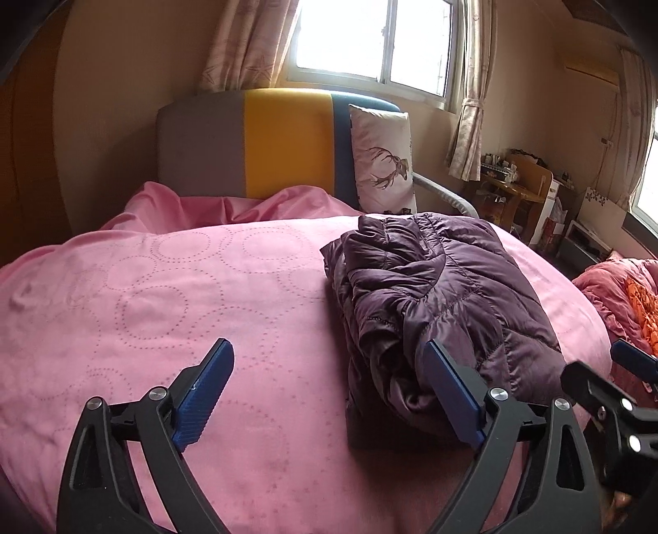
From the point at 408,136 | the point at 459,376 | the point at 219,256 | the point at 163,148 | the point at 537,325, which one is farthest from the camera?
the point at 408,136

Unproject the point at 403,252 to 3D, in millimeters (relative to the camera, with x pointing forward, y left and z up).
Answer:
(215, -63, 20)

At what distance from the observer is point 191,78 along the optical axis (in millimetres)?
773

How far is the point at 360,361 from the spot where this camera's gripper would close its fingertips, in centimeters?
6.2

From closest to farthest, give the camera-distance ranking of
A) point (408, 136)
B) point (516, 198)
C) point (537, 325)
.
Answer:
point (537, 325), point (408, 136), point (516, 198)

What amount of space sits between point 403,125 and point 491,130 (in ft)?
3.971

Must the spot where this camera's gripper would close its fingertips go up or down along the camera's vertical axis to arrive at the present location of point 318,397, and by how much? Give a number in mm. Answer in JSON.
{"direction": "down", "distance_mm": 68}

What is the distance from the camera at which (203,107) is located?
2.436ft

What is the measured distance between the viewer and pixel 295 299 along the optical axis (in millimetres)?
301

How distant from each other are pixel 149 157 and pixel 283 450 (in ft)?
4.344

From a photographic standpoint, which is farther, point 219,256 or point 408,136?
point 408,136

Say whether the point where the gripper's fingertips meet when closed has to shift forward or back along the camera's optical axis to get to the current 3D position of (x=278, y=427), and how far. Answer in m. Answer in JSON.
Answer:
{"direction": "forward", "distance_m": 0.040}

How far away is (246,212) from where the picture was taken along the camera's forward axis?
0.844 meters

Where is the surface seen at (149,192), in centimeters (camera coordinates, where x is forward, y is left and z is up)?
(67.9, 62.2, 28.8)

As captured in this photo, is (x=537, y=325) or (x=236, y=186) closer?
(x=537, y=325)

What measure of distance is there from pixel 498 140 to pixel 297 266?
2.180m

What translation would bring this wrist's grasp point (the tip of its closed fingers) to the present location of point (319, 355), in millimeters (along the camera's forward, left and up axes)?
(107, 11, -42)

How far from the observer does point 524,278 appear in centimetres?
22.2

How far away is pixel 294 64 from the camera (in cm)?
96.2

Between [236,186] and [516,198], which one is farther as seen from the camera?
[516,198]

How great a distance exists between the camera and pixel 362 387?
16.6 cm

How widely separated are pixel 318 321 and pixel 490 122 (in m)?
2.142

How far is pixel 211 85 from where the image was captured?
781mm

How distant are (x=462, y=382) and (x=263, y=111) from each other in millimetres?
1059

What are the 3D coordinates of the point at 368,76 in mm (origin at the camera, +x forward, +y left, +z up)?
(1133, -221, 1160)

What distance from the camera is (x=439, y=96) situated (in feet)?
4.251

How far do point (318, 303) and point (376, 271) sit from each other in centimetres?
11.9
